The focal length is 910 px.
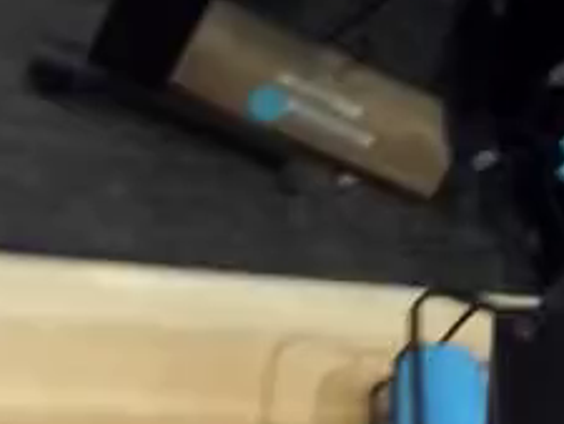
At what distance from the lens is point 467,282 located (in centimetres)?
199.2

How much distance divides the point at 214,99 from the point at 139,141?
0.19 m

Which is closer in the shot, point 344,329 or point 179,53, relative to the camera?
point 344,329

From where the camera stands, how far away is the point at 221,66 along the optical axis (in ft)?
6.20

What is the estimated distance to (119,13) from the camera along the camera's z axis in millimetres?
1675

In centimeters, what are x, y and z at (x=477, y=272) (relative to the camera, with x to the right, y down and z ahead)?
(43.7, 13.7, 202.1)

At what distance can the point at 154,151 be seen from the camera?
1.83 meters

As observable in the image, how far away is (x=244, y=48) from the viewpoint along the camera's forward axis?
1942 millimetres

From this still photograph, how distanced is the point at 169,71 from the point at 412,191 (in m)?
0.63

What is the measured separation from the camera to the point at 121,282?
0.55m

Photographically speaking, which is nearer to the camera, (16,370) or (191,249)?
(16,370)

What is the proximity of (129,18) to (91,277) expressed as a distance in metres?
1.21

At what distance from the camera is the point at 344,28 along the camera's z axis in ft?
7.53

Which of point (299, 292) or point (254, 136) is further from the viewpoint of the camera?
point (254, 136)

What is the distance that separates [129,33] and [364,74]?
0.59 meters

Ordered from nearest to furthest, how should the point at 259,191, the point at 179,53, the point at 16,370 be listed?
the point at 16,370 < the point at 179,53 < the point at 259,191

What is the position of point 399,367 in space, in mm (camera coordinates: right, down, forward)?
(66, 88, 515)

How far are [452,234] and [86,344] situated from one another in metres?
1.63

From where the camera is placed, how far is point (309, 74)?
1.99 metres

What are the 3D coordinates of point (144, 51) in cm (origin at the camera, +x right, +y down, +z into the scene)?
(-23.7, -28.7, 171.7)

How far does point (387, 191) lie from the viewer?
2.06m

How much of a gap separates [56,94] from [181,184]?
0.28 meters

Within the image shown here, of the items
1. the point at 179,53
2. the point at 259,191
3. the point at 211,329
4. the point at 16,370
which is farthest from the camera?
the point at 259,191
